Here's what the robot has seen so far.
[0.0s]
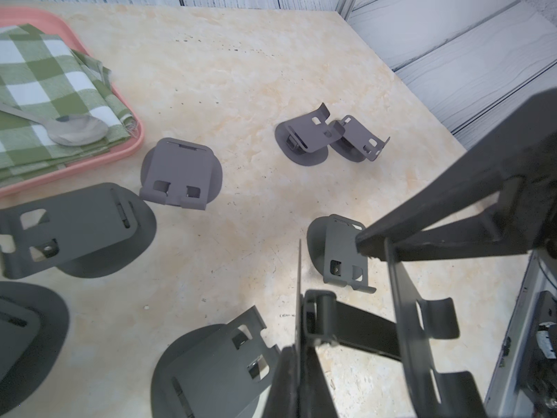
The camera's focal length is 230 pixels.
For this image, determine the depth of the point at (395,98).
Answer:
approx. 533 millimetres
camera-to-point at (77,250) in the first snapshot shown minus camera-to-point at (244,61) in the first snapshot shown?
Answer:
approx. -219 millimetres
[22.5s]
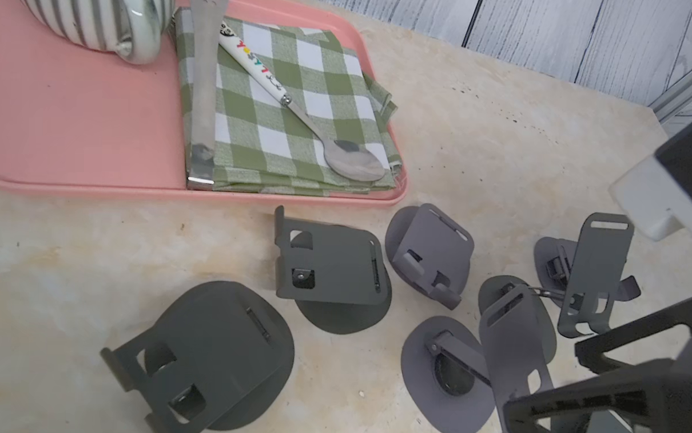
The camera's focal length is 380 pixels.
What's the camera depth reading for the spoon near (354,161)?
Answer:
approx. 318 millimetres
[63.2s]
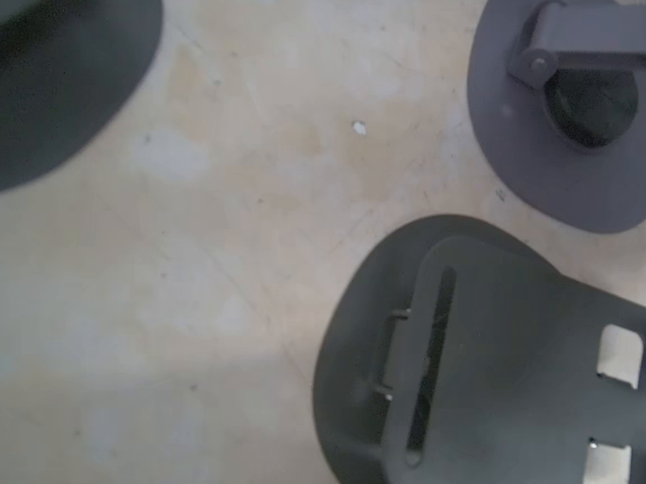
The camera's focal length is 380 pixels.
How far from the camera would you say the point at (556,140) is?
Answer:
approx. 111 millimetres
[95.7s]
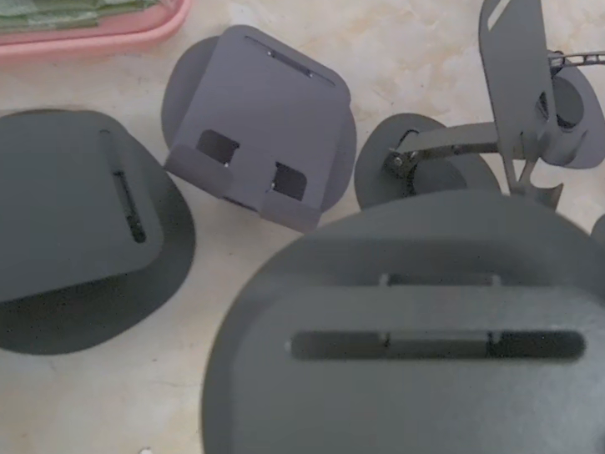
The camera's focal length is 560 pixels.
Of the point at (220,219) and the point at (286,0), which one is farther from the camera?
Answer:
the point at (286,0)
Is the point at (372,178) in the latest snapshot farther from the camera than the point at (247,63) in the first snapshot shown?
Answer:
no
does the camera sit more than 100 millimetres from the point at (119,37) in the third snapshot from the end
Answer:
yes
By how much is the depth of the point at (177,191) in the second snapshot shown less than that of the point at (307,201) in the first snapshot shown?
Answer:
56 millimetres
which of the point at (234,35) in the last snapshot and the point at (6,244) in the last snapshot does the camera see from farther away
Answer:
the point at (234,35) in the last snapshot
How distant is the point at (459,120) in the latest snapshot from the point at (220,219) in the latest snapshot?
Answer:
approx. 147 millimetres
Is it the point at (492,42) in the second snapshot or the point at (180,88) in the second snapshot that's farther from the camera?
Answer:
the point at (492,42) in the second snapshot
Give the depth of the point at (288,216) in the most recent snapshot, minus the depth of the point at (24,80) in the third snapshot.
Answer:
121 millimetres
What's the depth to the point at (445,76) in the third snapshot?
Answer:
approx. 112 millimetres
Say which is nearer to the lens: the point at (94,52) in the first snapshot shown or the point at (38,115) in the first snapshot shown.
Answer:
the point at (38,115) in the first snapshot shown
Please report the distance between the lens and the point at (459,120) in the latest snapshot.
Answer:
approx. 306 millimetres
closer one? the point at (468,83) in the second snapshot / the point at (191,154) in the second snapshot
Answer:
the point at (191,154) in the second snapshot
